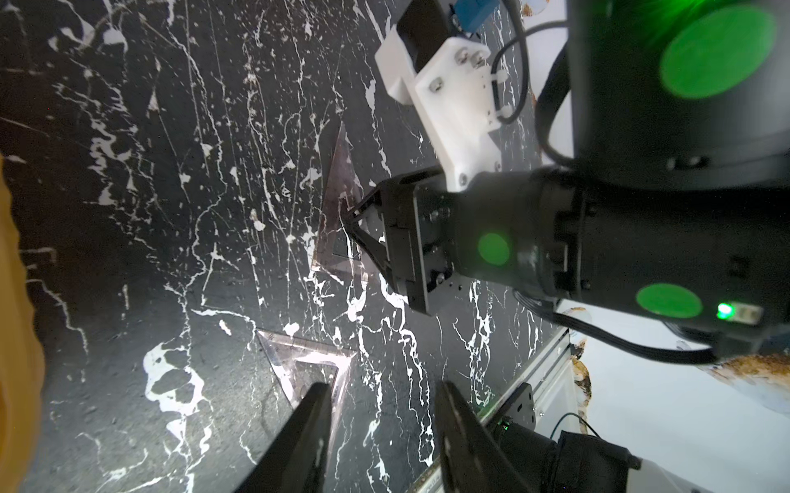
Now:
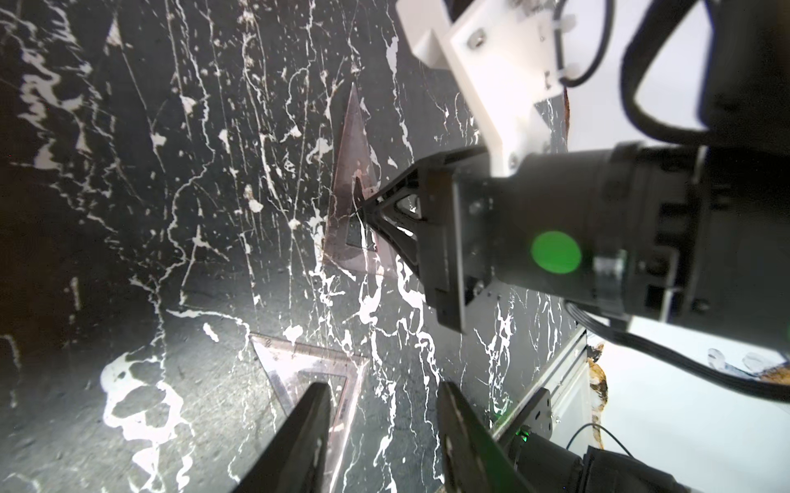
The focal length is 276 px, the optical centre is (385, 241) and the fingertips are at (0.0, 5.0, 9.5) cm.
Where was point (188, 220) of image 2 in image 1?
[207, 238]
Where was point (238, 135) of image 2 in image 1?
[245, 170]
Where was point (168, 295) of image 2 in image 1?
[192, 298]
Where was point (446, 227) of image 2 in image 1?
[410, 231]
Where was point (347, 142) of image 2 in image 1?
[336, 169]
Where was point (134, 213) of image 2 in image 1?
[167, 234]
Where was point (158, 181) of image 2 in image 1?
[185, 209]
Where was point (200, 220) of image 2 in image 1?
[216, 238]
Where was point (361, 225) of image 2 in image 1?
[347, 238]
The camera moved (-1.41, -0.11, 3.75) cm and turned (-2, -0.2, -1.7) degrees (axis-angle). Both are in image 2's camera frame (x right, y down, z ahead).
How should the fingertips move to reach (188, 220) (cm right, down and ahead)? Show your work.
In image 1: (207, 238)
Lens distortion: small
With the camera's turn undone = (207, 238) rotated by (2, 0.2, 1.7) degrees = (208, 223)
Shift in x = 208 − 188 = 20 px
Pixels from centre = 208 − 385 = -177 px
Depth = (focal length × move right − pixels from centre × move ahead) / shift = (276 × (-1.41) − (-177) × 3.75) / 20 = (-389.16 − (-663.75)) / 20 = 274.59 / 20 = 13.7 cm
Right of the camera = (x − centre x) × depth / focal length = (188 − 385) × 13.7 / 276 = -9.8 cm
Down from the camera = (y − centre y) × depth / focal length = (220 − 241) × 13.7 / 276 = -1.0 cm
Offset = (right, down, depth) − fingertips = (-9.8, -1.0, 13.7) − (0.0, 5.0, 9.5) = (-9.8, -6.0, 4.2) cm
Would closing now pinch that exact spot? no
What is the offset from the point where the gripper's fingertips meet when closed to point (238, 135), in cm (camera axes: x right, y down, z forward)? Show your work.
In image 1: (245, 170)
Lens distortion: small
With the camera's turn undone = (245, 170) rotated by (2, 0.2, 1.7) degrees = (247, 156)
Shift in y = 156 − 135 = 21 px
Pixels from centre = 156 − 241 = -85 px
Depth = (focal length × move down − pixels from centre × move ahead) / shift = (276 × (-0.11) − (-85) × 3.75) / 21 = (-30.36 − (-318.75)) / 21 = 288.39 / 21 = 13.7 cm
Right of the camera ≈ -7.3 cm
Down from the camera ≈ -5.0 cm
Offset = (right, down, depth) − fingertips = (-7.3, -5.0, 13.7) − (0.0, 5.0, 9.5) = (-7.3, -10.0, 4.2) cm
Would closing now pinch that exact spot? no
